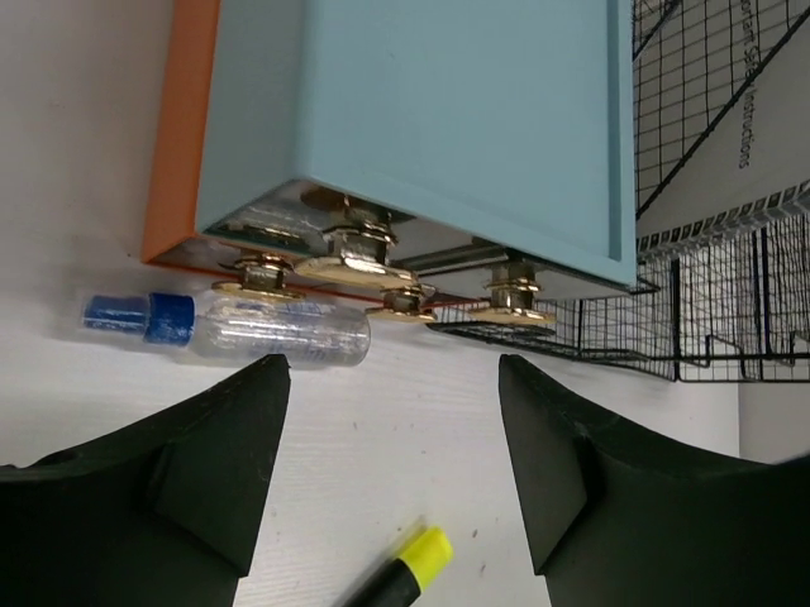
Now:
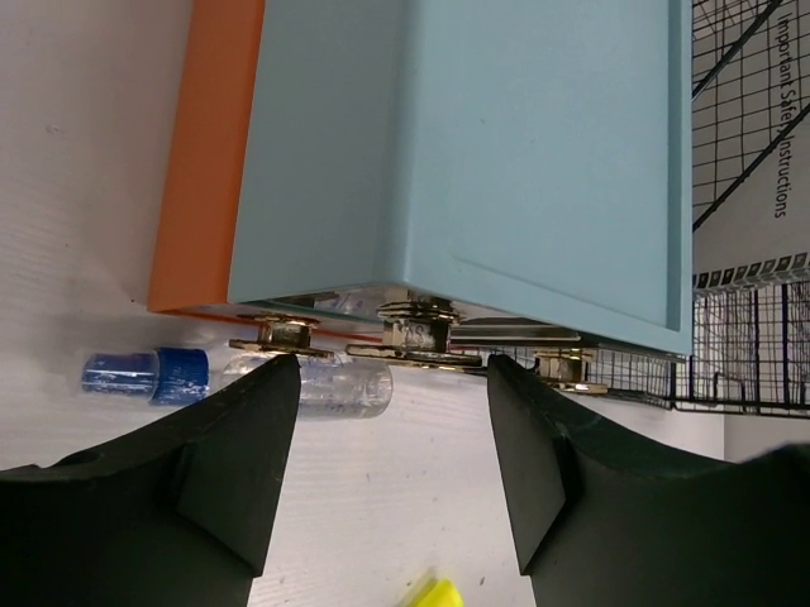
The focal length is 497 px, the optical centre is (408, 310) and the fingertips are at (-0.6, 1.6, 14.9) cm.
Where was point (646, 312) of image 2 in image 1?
[583, 240]
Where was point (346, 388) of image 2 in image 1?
[326, 336]
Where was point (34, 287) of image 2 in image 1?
[43, 241]
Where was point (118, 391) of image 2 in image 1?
[114, 327]
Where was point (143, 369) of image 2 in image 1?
[136, 310]
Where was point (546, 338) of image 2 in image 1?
[484, 260]
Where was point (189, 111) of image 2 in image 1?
[172, 85]
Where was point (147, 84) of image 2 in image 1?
[136, 65]
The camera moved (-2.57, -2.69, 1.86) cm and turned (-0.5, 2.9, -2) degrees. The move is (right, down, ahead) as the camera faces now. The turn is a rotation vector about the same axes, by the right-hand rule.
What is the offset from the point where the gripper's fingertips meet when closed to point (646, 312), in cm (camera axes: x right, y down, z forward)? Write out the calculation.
In image 1: (583, 240)
Lens distortion: small
Without the rotation = (583, 240) rotated by (0.5, -2.9, 2) degrees = (558, 242)
Shift in x = 558 - 646 = -88 px
Pixels from centre = 558 - 408 = 150 px
Depth = (focal length × move right - pixels from centre × move ahead) / shift = (497 × (-2.57) - 150 × 1.86) / (-88) = (-1277.29 - 279) / (-88) = -1556.29 / (-88) = 17.7 cm
Right of the camera = (x - centre x) × depth / focal length = (646 - 408) × 17.7 / 497 = 8.5 cm
Down from the camera = (y - centre y) × depth / focal length = (312 - 310) × 17.7 / 497 = 0.1 cm
Offset = (right, down, depth) - fingertips = (8.5, 0.1, 17.7) - (-0.6, 1.6, 14.9) = (9.1, -1.5, 2.8) cm
Between the fingers? no
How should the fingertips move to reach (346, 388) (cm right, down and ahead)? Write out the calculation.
In image 1: (326, 336)
Lens distortion: small
Without the rotation = (326, 336) rotated by (0.5, -2.9, 2) degrees = (299, 329)
Shift in y = 329 - 388 = -59 px
Pixels from centre = 329 - 310 = 19 px
Depth = (focal length × move down - pixels from centre × move ahead) / shift = (497 × (-2.69) - 19 × 1.86) / (-59) = (-1336.93 - 35.34) / (-59) = -1372.27 / (-59) = 23.3 cm
Right of the camera = (x - centre x) × depth / focal length = (346 - 408) × 23.3 / 497 = -2.9 cm
Down from the camera = (y - centre y) × depth / focal length = (388 - 310) × 23.3 / 497 = 3.7 cm
Offset = (right, down, depth) - fingertips = (-2.9, 3.7, 23.3) - (-0.6, 1.6, 14.9) = (-2.3, 2.1, 8.4) cm
Between the fingers? no
